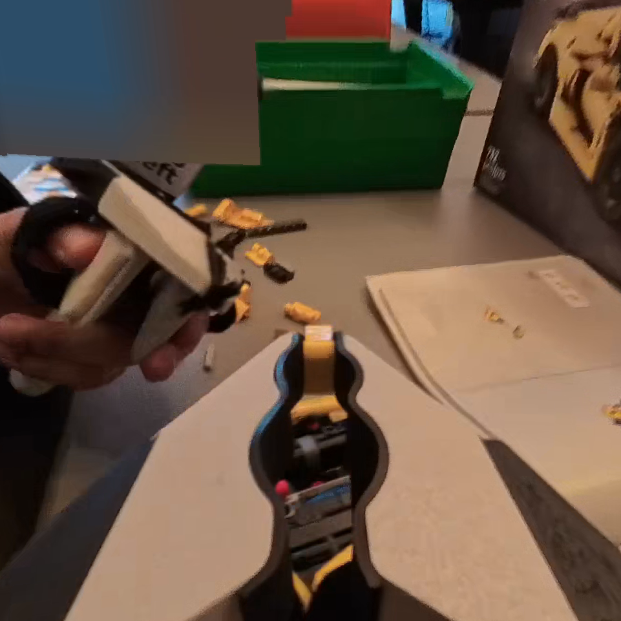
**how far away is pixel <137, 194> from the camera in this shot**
0.193 m.

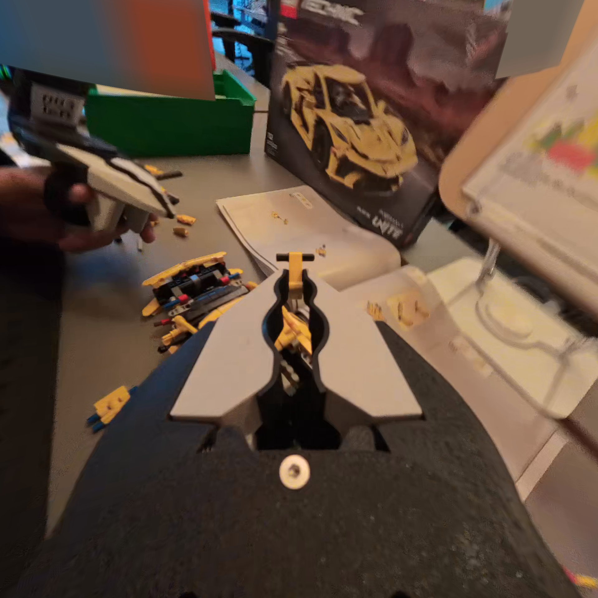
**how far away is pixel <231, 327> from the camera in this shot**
0.092 m.

